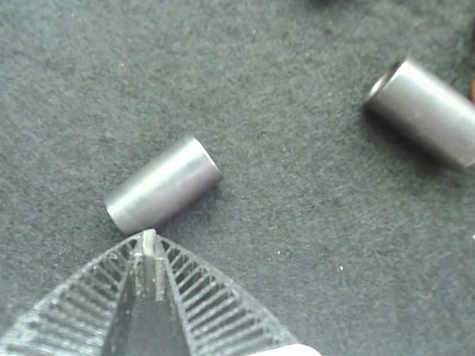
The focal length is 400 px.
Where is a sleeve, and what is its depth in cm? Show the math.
Pixel: (164, 184)
Opposite edges: (115, 223), (209, 154)
Size in pixels = √((209 − 115)² + (223 − 154)²) = 117 px
Physical size ≈ 4.1 cm
Distance = focal length × physical size ÷ size in pixels = 400 × 4.1 ÷ 117 = 14.0 cm
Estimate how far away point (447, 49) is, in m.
0.148
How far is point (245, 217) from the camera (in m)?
0.154
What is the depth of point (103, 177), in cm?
15.4
